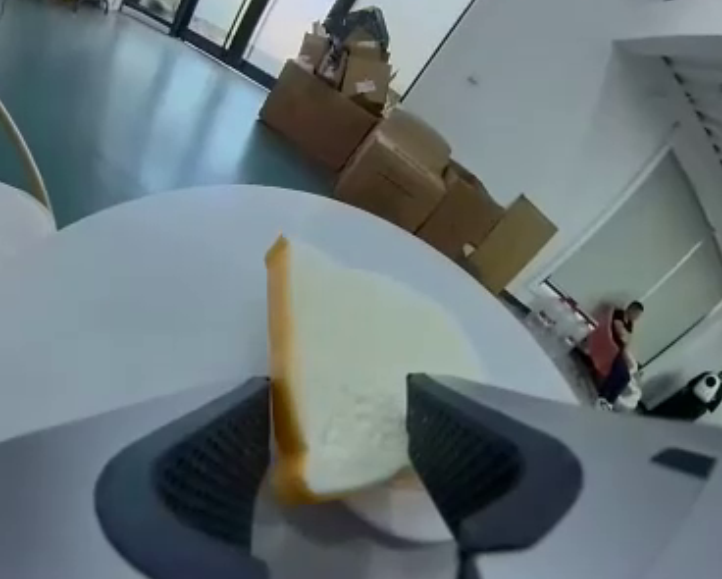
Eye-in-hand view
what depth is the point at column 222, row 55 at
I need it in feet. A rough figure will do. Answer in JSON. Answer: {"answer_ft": 7}
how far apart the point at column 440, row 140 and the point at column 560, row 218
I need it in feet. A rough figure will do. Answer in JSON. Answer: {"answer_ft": 5}
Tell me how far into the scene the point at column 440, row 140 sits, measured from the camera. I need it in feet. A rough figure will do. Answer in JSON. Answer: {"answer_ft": 7}
